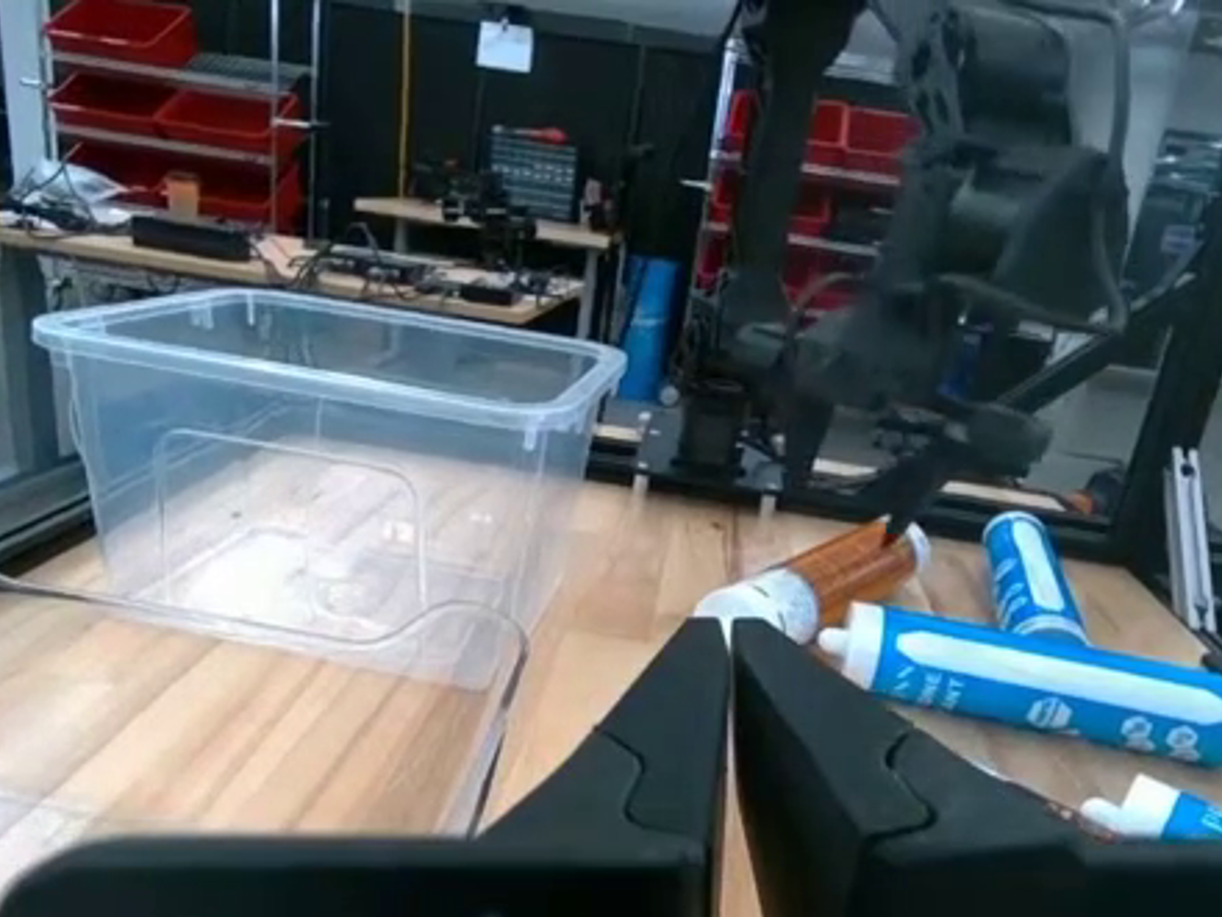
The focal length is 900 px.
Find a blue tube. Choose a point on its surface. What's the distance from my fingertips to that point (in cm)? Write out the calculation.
Where the fingertips would meet: at (732, 666), depth ≈ 11.0 cm
Blue tube: at (1034, 596), depth ≈ 55.6 cm
Forward = object depth - fingertip depth = 55.6 - 11.0 = 44.6 cm
Right of the fingertips ≈ 22.9 cm
Down from the fingertips ≈ 3.5 cm
Distance = √(forward² + right² + down²) = √(44.6² + 22.9² + 3.5²) = 50.3 cm
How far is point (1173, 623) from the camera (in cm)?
65.9
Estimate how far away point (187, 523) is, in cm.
45.4
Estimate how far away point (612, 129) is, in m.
4.84
